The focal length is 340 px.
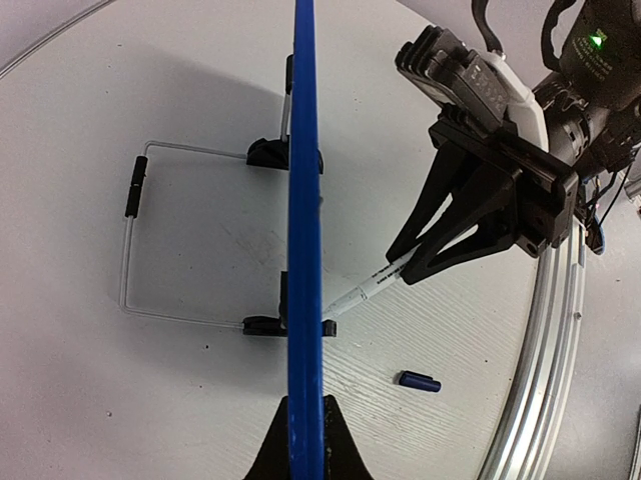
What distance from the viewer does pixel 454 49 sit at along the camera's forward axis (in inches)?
4.60

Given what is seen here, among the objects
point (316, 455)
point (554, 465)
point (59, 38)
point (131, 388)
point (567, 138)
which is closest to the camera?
point (316, 455)

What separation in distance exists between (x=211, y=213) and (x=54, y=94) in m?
0.243

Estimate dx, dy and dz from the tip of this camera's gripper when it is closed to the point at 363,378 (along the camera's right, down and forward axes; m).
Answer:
(0.044, 0.073, 0.179)

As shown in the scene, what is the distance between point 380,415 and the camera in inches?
10.41

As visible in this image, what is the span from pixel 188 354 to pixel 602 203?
0.732 metres

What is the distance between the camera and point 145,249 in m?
0.261

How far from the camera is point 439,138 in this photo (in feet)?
0.675

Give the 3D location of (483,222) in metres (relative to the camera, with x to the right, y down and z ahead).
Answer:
(0.108, -0.007, 0.196)

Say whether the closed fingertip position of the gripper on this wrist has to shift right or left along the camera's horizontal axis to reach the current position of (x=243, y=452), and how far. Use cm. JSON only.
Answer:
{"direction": "left", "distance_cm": 5.3}

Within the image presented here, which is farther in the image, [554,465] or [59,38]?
[59,38]

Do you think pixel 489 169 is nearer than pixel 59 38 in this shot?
Yes

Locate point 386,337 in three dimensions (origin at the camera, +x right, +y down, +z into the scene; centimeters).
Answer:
(6.7, 9.3, 29.2)

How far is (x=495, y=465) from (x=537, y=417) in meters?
0.079

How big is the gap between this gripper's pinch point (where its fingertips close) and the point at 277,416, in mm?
19

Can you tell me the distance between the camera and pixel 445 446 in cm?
26.7

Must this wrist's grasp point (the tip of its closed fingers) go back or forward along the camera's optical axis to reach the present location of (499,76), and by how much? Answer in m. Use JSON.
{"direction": "forward", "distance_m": 0.031}

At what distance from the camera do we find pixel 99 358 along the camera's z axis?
0.218 m

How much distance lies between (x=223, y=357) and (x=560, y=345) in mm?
395

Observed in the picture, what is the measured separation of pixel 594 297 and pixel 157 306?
581mm

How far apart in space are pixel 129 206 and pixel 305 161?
24.7cm

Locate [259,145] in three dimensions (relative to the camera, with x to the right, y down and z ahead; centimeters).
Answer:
(-4.9, -8.3, 31.0)

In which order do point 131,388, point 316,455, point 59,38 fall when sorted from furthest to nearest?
1. point 59,38
2. point 131,388
3. point 316,455

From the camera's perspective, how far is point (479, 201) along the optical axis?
0.169 meters

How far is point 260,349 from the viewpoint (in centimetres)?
25.9

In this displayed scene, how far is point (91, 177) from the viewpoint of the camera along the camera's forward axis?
0.876ft
